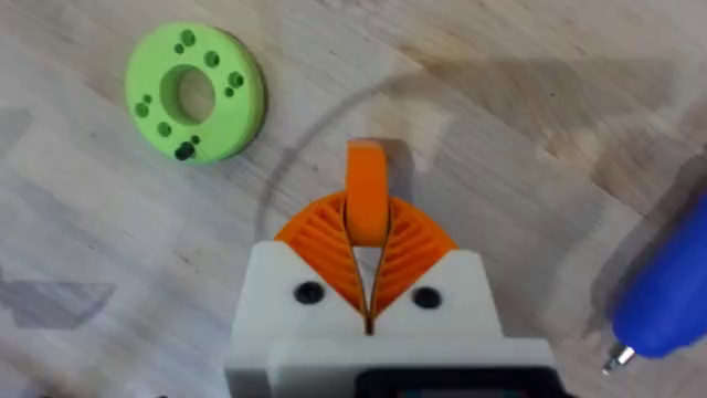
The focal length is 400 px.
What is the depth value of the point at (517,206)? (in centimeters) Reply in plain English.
Approximately 26.8cm.

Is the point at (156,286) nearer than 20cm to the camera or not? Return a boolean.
False

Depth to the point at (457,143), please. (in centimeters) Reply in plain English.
26.4cm or so.

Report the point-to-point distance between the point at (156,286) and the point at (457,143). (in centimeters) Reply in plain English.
That's roughly 25.3cm.

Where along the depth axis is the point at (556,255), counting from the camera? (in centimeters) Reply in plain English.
27.2cm from the camera.

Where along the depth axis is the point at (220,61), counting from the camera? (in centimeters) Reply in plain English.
Around 25.1cm.

